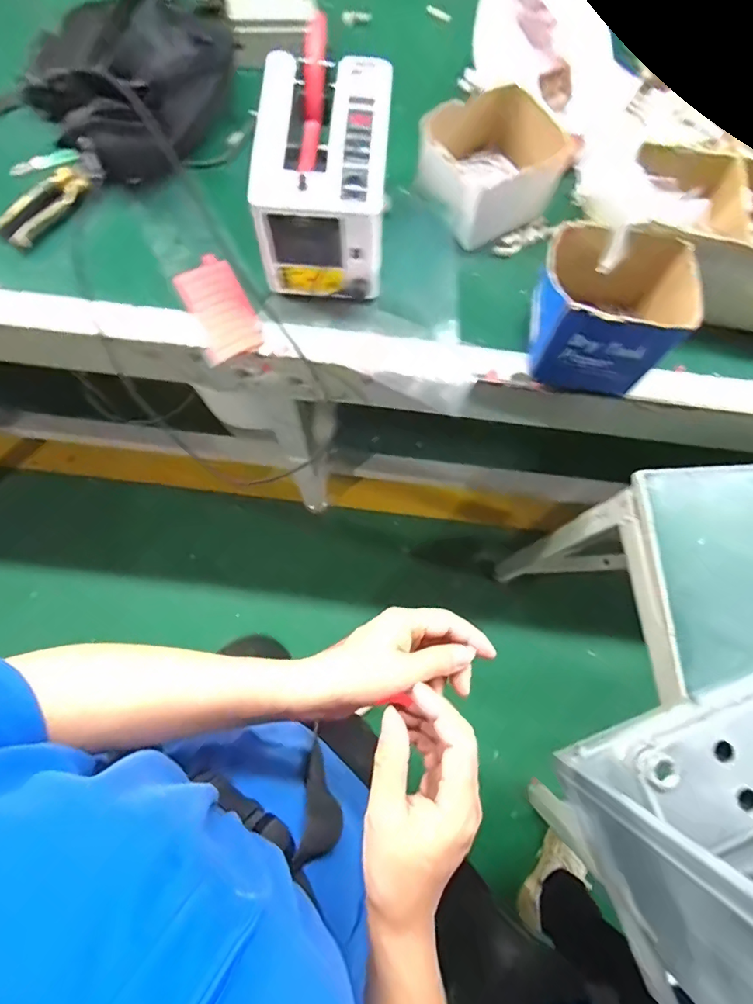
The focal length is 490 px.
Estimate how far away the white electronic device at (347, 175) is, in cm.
57.9
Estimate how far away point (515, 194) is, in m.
0.590
